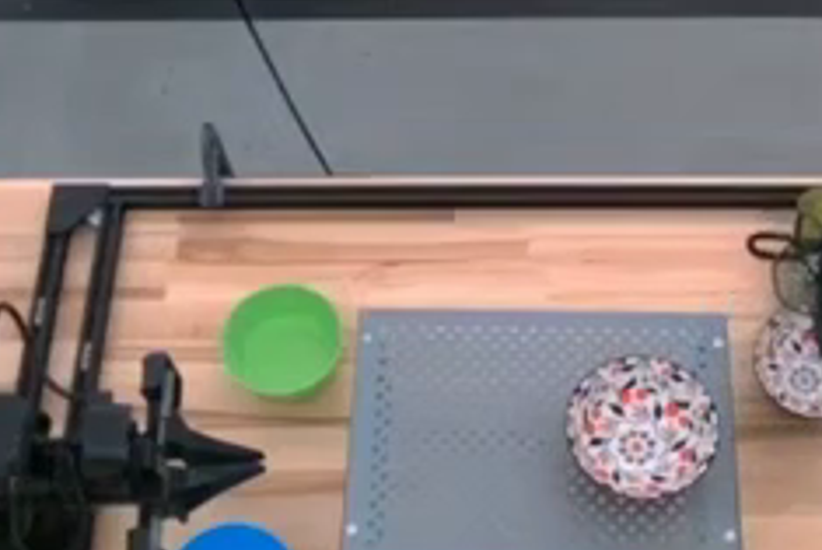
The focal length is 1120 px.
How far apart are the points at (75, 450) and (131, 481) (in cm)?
5.4
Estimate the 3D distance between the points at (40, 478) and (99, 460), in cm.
8.2
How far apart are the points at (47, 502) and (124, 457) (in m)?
0.102
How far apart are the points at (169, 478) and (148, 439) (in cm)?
4.4
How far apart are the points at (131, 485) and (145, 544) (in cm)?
5.1
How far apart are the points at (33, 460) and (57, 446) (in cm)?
4.1
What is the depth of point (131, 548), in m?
0.820
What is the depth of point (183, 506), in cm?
87.5
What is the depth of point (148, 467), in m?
0.862
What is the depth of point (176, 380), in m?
0.939
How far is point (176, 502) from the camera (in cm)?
85.6
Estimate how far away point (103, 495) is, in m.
0.847
